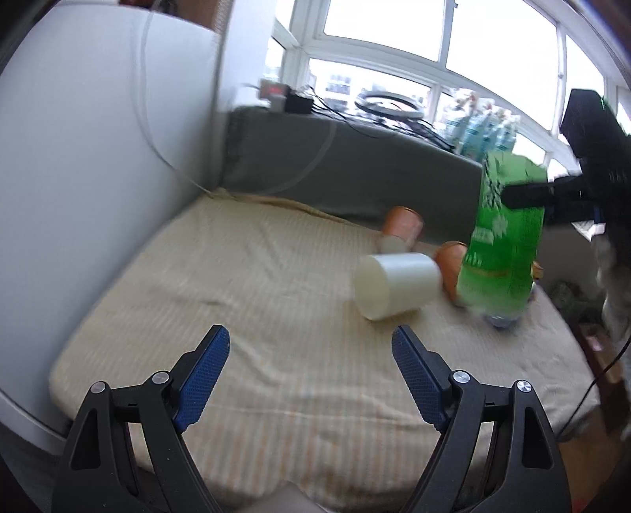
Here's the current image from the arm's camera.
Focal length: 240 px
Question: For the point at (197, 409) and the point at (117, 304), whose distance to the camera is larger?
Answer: the point at (117, 304)

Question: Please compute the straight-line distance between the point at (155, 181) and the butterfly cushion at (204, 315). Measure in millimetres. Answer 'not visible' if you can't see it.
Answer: not visible

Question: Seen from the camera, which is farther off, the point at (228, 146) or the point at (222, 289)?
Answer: the point at (228, 146)

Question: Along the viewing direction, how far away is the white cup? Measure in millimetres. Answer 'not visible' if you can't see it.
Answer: about 237 mm

